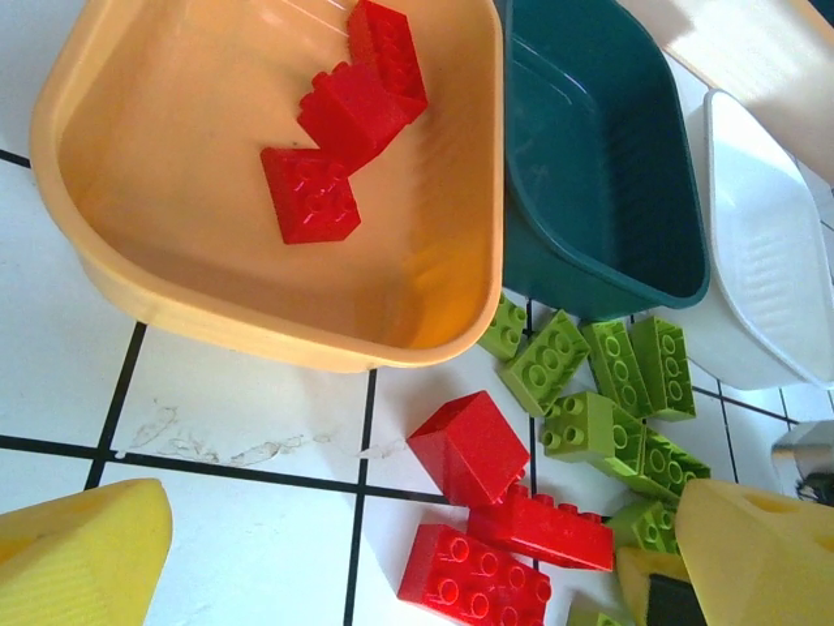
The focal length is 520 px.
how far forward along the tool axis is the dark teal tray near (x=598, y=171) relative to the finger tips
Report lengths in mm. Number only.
341

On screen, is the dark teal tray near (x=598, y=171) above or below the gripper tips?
above

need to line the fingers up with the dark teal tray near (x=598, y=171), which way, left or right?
right

